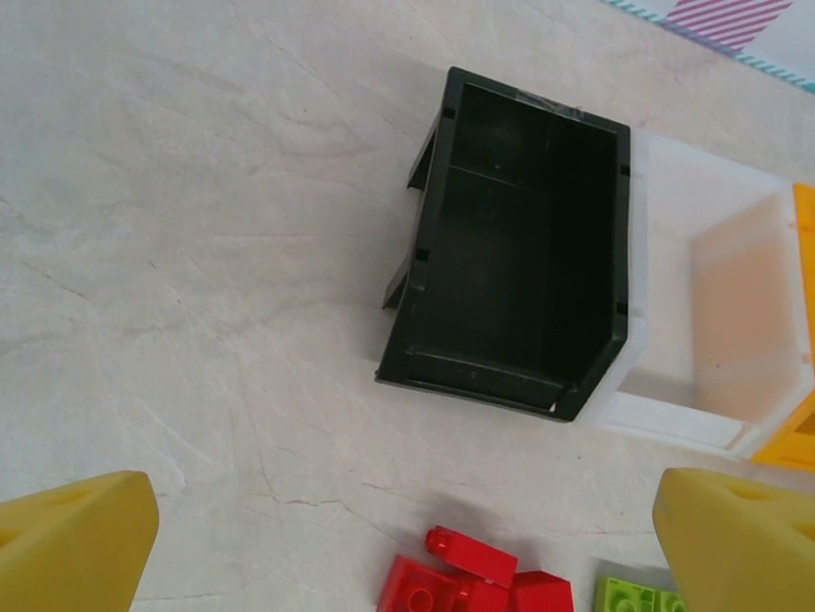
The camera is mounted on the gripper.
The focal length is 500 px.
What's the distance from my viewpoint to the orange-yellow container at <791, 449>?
309 millimetres.
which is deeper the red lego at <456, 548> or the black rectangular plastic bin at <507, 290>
The black rectangular plastic bin.
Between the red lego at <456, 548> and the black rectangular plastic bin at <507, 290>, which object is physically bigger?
The black rectangular plastic bin.
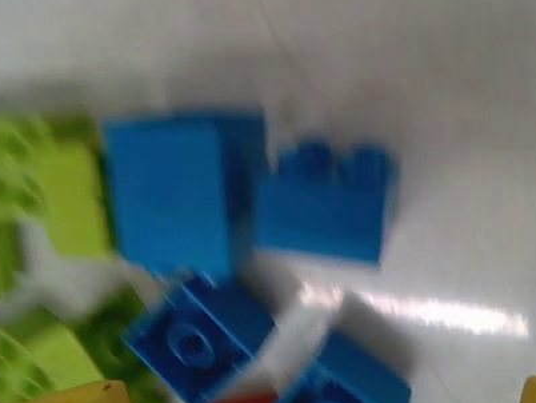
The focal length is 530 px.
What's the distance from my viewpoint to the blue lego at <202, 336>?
154 millimetres.
